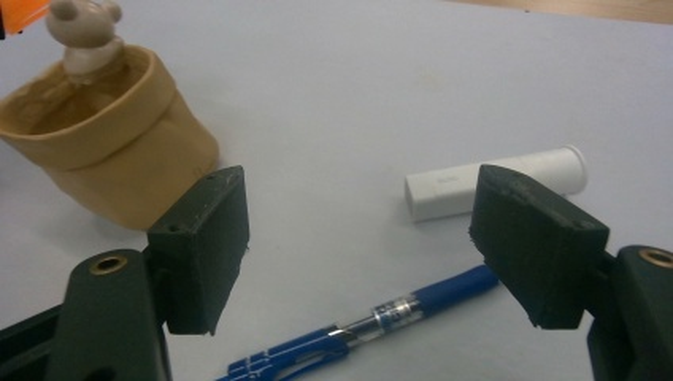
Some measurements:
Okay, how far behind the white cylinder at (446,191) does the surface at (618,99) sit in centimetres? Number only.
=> 5.7
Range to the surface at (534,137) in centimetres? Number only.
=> 21.6
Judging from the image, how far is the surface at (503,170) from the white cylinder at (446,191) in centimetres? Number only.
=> 7.9
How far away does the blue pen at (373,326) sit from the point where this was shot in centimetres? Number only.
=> 14.8
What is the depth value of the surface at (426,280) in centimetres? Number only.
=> 16.5
